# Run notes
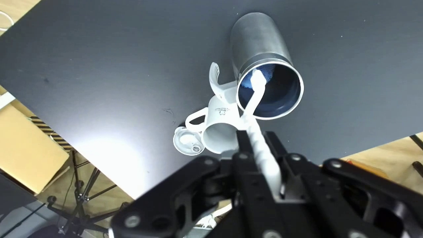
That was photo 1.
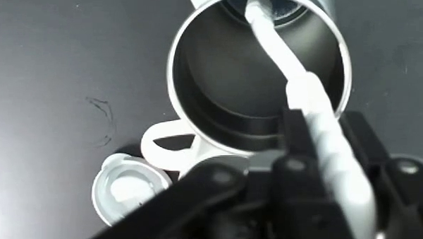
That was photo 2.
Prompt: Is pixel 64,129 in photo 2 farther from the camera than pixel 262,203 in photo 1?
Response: yes

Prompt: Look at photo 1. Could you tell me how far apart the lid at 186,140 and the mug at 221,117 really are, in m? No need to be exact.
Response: 0.20 m

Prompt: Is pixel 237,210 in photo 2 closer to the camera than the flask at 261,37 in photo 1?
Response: yes

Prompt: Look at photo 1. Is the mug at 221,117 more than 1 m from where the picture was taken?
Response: no

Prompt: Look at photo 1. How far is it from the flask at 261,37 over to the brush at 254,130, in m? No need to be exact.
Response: 0.25 m

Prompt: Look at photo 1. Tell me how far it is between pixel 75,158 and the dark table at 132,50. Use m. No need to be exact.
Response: 1.49 m

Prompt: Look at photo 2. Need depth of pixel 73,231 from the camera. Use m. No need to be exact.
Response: 0.60 m

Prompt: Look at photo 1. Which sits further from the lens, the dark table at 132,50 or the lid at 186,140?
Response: the lid

